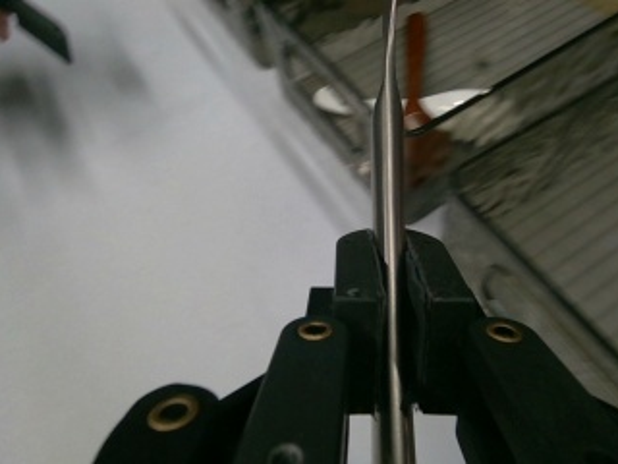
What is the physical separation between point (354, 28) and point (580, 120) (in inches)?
8.04

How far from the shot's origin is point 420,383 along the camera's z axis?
0.249 feet

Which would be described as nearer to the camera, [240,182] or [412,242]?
[412,242]

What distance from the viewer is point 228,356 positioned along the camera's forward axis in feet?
0.716

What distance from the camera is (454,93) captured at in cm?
27.5

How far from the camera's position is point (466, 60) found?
294 mm

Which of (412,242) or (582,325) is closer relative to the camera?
(412,242)

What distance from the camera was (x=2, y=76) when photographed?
38.3cm

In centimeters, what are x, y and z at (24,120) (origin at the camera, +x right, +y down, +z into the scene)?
(-22.3, -8.8, 34.8)

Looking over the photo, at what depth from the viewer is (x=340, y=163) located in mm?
267

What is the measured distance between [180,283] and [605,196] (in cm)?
24.5

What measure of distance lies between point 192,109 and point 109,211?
9.6 centimetres

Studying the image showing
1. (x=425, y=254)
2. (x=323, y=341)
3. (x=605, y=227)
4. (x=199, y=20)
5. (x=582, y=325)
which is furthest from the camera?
(x=199, y=20)

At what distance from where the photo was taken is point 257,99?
312 millimetres

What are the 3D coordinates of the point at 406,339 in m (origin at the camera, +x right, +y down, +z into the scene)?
(0.020, 0.022, 0.083)

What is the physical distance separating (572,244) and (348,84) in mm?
144

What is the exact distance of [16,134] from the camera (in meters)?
0.340
